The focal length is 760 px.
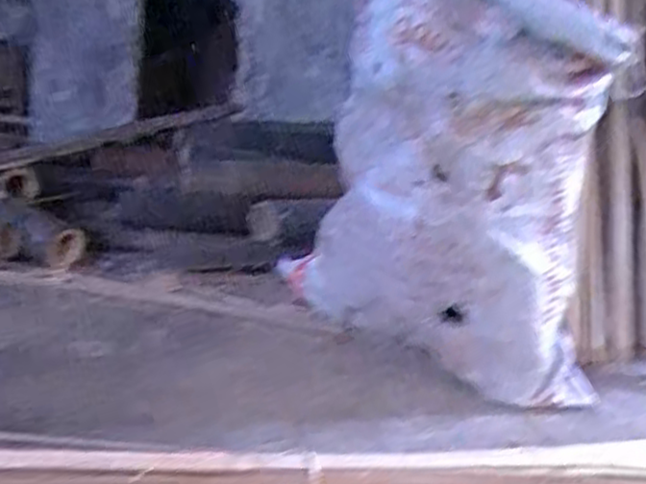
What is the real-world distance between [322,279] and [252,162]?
512mm

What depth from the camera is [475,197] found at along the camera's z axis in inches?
39.26

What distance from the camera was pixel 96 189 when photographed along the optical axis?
1.595 meters

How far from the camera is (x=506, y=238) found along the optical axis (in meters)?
1.028

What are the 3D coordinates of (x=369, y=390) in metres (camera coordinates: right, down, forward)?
(0.068, 0.217, 1.126)

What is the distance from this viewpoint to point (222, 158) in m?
1.703

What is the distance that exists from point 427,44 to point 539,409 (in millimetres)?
555

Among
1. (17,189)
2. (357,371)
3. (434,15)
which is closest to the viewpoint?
(434,15)

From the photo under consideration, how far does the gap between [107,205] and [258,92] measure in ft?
1.548

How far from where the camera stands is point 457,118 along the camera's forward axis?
3.214 ft

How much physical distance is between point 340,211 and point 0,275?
647 millimetres

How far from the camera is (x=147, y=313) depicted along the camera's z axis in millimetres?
1234

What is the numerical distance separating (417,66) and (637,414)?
62.9cm

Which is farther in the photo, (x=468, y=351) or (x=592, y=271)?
(x=592, y=271)

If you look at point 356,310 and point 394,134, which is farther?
point 356,310

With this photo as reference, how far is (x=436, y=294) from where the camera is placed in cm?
108.4

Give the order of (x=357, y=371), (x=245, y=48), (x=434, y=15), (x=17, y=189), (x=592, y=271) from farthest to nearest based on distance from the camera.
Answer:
(x=245, y=48)
(x=17, y=189)
(x=592, y=271)
(x=357, y=371)
(x=434, y=15)

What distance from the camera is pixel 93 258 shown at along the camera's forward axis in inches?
53.02

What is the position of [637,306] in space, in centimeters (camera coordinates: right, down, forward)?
(53.0, 10.9, 128.7)

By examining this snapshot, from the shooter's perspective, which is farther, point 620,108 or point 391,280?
point 620,108

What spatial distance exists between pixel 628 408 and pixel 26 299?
0.989 metres

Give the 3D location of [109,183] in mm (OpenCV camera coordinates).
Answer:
(-439, -120, 1568)

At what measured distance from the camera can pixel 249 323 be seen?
4.090ft
